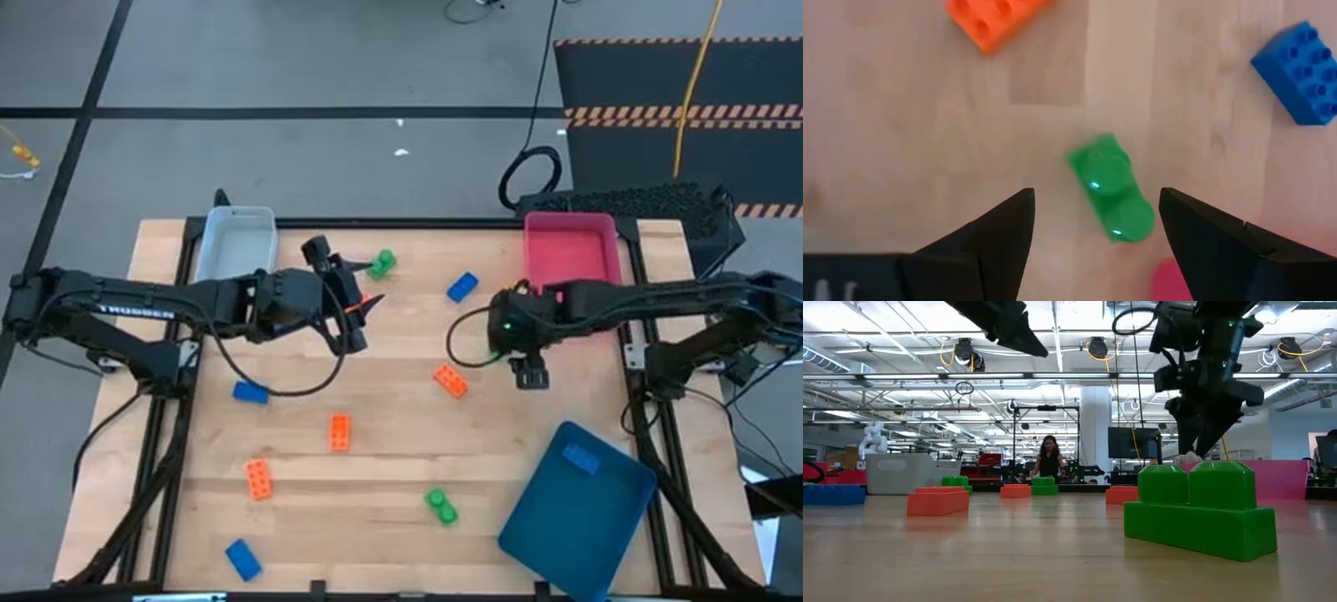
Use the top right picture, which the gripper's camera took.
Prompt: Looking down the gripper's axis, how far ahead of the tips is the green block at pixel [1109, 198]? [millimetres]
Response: 37 mm

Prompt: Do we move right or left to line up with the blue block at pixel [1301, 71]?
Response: Right

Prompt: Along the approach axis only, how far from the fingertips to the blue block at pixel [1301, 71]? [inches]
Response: 3.3 in

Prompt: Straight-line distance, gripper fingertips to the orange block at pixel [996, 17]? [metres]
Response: 0.111 m

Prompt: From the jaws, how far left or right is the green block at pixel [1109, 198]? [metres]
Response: Right 0.011 m

